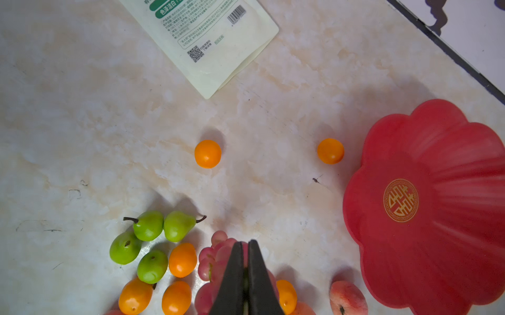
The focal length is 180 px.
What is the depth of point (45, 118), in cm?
21.2
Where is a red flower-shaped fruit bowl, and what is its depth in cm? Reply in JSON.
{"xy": [425, 195], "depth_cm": 26.8}
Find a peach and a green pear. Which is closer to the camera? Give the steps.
Peach: pixel (348, 302), depth ≈ 21.4 cm
Green pear: pixel (125, 246), depth ≈ 18.8 cm
Depths: 18.8 < 21.4
Answer: green pear
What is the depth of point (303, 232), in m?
0.24
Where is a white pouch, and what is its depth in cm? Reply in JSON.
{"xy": [211, 35], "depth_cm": 22.8}
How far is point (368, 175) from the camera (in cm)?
25.7
